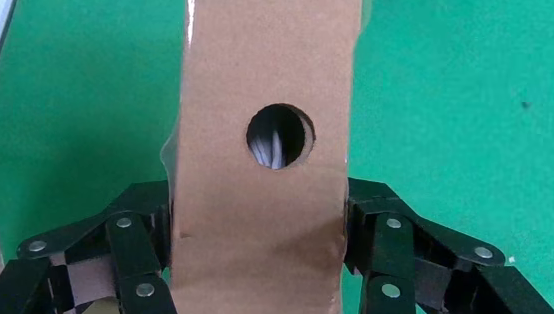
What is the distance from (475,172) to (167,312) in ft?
1.073

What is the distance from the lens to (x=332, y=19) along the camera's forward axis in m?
0.129

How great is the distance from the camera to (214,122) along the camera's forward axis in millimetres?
125

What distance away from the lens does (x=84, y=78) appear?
31.2 cm

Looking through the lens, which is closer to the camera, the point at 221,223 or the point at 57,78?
the point at 221,223

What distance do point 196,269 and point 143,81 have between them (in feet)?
0.738

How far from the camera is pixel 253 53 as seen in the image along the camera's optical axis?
0.126 meters

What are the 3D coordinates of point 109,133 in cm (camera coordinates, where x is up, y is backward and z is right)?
(1.7, -31.3, -12.4)

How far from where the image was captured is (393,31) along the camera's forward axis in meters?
0.352

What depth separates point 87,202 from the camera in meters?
0.309

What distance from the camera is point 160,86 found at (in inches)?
12.49

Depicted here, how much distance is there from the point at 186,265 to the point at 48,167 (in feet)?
0.768

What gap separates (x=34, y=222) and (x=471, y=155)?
0.339 m

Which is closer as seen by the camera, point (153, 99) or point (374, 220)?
point (374, 220)

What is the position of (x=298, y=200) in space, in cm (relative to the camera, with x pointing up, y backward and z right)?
(-1.3, -12.9, 0.6)

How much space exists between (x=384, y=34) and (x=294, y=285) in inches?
10.65

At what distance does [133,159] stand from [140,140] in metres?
0.015

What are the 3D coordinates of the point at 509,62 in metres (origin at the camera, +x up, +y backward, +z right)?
(0.075, -0.363, 0.183)

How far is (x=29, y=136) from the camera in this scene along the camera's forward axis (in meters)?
0.307

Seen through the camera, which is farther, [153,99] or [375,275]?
[153,99]

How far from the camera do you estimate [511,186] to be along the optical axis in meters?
0.362
